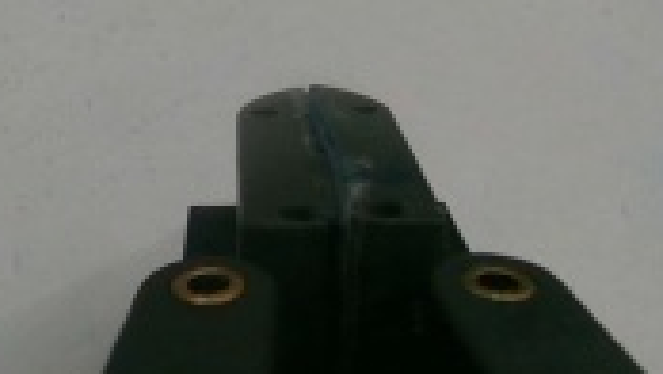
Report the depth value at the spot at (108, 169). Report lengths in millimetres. 143 millimetres.
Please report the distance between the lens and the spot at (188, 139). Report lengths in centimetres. 15.1 centimetres.
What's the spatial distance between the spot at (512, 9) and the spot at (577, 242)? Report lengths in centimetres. 6.5 centimetres.
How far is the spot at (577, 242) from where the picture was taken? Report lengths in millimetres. 154 millimetres.
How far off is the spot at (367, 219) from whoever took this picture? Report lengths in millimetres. 87 millimetres.
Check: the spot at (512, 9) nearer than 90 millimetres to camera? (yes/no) No.
